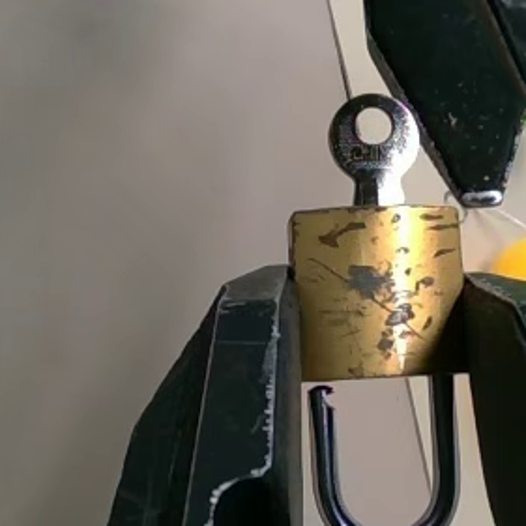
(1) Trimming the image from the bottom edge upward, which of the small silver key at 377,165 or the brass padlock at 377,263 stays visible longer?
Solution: the small silver key
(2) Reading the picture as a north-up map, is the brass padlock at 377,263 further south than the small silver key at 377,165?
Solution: yes
